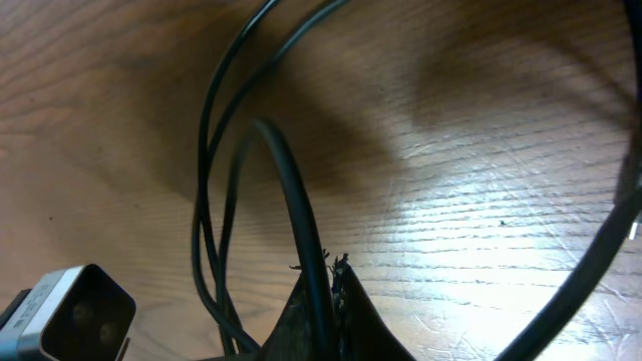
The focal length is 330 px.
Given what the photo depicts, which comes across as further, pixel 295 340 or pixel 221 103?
pixel 221 103

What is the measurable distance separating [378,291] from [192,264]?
0.499 feet

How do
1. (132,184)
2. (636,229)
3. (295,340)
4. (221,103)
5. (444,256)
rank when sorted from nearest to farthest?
(295,340) < (636,229) < (444,256) < (221,103) < (132,184)

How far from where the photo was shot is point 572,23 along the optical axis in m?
0.10

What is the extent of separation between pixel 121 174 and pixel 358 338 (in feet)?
0.84

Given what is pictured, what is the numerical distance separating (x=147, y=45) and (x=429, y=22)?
0.16 metres

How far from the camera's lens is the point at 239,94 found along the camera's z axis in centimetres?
17.6

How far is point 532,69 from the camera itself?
0.372ft

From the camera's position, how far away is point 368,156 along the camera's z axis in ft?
0.50

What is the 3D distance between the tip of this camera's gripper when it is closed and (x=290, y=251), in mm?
106

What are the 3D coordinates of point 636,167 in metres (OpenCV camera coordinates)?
(0.108, -0.004, 0.110)

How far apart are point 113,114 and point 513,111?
248mm

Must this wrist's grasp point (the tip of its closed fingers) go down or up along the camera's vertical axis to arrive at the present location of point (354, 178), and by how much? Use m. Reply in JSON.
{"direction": "up", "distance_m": 0.035}

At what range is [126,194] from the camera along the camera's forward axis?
26.2cm

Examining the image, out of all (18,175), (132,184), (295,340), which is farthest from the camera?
(18,175)

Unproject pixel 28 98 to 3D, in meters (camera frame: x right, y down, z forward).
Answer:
(-0.253, -0.070, 0.282)

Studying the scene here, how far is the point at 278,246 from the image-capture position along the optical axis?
20.3 cm

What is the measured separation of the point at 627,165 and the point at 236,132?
17.2cm

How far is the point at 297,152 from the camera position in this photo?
0.17 meters

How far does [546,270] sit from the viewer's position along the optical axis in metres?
0.14

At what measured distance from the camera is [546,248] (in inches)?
5.18

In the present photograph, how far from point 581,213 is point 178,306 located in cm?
29.7

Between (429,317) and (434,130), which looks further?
(429,317)

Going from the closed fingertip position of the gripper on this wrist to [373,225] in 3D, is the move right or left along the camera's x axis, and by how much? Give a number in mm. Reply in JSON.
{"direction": "right", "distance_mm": 28}

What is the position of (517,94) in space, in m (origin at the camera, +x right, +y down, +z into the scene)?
(0.073, -0.031, 0.118)

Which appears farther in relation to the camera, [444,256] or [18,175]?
[18,175]

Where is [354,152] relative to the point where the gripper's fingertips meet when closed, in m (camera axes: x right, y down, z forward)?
(0.018, -0.047, 0.062)
